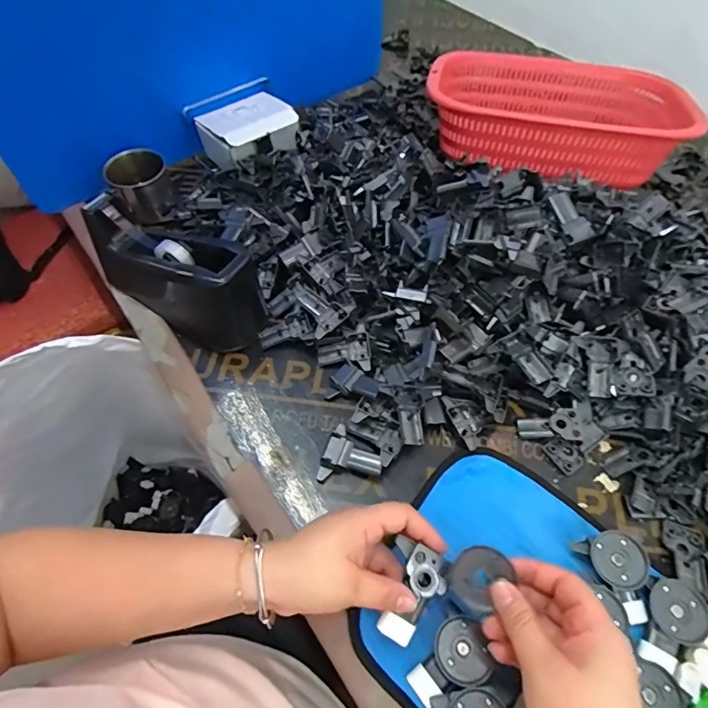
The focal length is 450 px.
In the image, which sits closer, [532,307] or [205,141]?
[532,307]

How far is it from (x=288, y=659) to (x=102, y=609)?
0.217 m

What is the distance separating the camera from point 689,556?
0.389 meters

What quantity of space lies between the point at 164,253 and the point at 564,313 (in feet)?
1.372

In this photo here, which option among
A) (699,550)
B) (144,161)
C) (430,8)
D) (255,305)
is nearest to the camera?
(699,550)

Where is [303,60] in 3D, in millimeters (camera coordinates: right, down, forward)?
(-82, -476, 730)

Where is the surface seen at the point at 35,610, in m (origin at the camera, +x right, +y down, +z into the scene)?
(-0.204, 0.165, 0.289)

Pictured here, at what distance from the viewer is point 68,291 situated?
2.990 ft

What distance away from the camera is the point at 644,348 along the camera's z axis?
44.2 cm

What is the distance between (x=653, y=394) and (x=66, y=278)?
1025 millimetres

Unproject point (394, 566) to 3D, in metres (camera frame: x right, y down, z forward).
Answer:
(0.032, 0.168, 0.355)

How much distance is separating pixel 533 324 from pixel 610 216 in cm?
12.5

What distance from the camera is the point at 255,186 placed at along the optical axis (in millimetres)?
591

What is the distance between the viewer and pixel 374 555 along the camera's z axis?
0.347 m

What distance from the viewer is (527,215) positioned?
18.22 inches

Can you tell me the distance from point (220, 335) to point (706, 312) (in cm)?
51.8

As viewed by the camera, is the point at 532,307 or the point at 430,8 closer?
the point at 532,307

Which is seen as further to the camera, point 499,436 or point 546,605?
point 499,436

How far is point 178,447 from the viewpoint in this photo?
980 mm

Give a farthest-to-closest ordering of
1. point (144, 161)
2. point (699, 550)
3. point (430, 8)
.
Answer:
point (430, 8) → point (144, 161) → point (699, 550)

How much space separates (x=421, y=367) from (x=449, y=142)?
363 millimetres

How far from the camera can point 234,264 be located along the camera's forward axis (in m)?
0.439

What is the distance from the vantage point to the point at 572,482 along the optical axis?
42.4 cm
